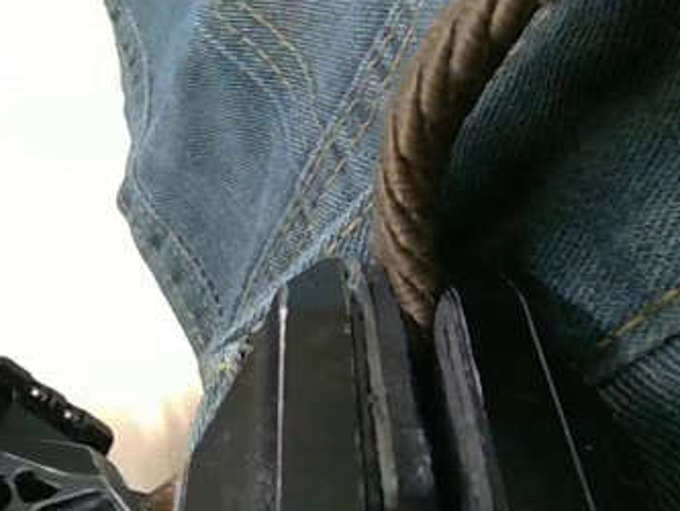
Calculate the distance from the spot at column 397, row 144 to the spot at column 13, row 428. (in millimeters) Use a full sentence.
The spot at column 397, row 144 and the spot at column 13, row 428 are 134 millimetres apart.

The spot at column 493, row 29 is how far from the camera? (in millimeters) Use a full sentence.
Looking through the camera, the spot at column 493, row 29 is about 75 millimetres away.

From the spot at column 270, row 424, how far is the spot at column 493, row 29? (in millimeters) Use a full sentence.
Taking depth into account, the spot at column 270, row 424 and the spot at column 493, row 29 are 41 millimetres apart.

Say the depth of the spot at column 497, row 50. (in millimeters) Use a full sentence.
Along the camera's viewing axis, the spot at column 497, row 50 is 76 millimetres out.

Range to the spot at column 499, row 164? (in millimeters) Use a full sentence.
The distance between the camera and the spot at column 499, row 164 comes out to 93 millimetres.

